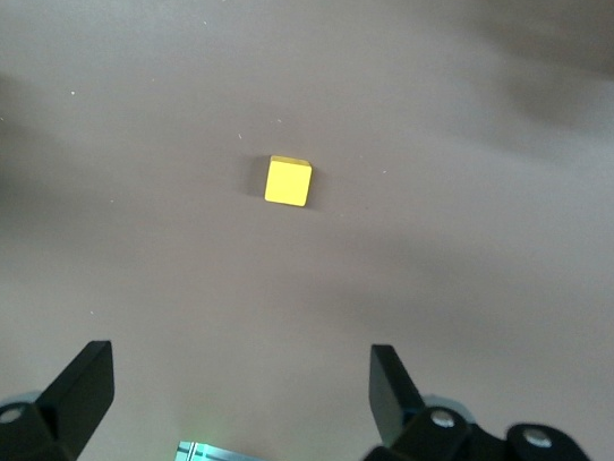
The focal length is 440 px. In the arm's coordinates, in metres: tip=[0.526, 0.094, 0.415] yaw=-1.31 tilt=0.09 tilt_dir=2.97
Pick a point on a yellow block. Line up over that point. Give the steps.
Yellow block: at (288, 179)
Spot straight below the gripper: (274, 184)
Error right in the image ≈ 0.017 m
Error up in the image ≈ 0.006 m
Image right, in the arm's axes = (cos(yaw), sin(yaw)) = (cos(-1.31), sin(-1.31)) = (0.258, -0.966)
Image up, in the arm's axes = (-sin(yaw), cos(yaw)) = (0.966, 0.258)
Move = error right · image right + error up · image up = 0.017 · (0.258, -0.966) + 0.006 · (0.966, 0.258) = (0.010, -0.015) m
Target = tip + move = (0.526, 0.094) + (0.010, -0.015) = (0.536, 0.079) m
Distance to move = √(0.010² + (-0.015)²) = 0.018 m
Already lined up (within 0.02 m)? 0.018 < 0.02, so yes
